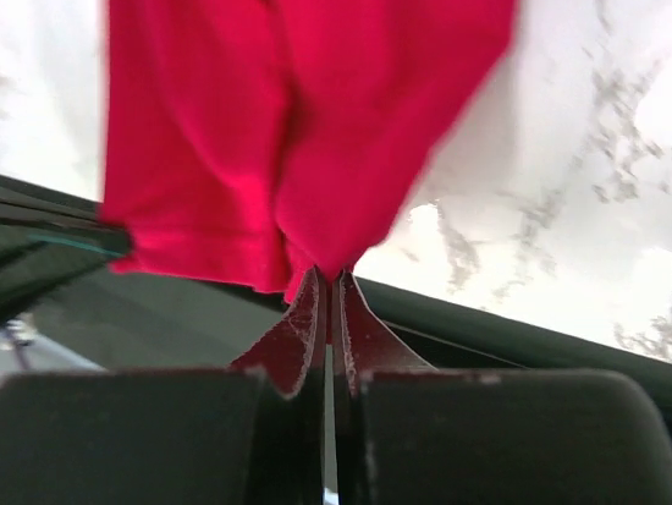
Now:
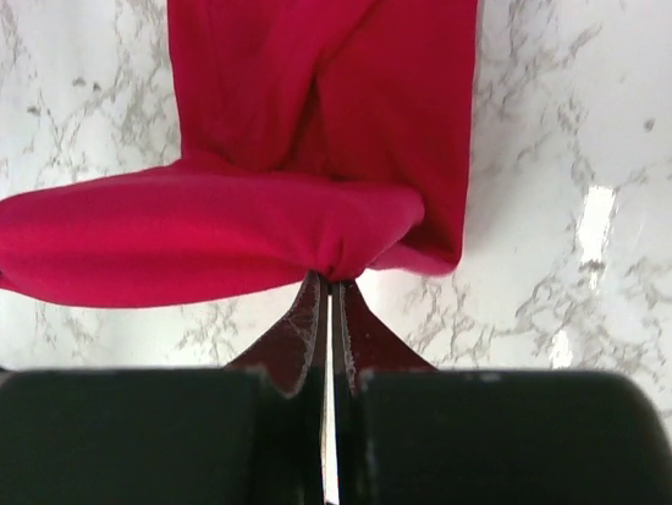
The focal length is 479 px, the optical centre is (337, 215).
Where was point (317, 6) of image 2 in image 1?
out of view
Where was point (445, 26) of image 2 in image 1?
out of view
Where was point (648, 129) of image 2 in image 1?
out of view
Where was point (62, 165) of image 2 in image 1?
out of view
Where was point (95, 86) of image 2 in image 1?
out of view
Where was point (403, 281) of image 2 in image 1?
out of view
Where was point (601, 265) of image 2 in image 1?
out of view
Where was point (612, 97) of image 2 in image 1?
out of view
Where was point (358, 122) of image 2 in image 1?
out of view
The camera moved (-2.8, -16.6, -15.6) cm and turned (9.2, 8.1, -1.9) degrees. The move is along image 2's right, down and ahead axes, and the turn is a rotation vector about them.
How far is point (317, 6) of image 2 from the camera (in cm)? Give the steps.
Same point in image 1: out of view, so can't triangulate
Depth by eye: about 27.9 cm
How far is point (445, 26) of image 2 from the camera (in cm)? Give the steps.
Same point in image 1: out of view, so can't triangulate
Depth by eye: about 26.8 cm
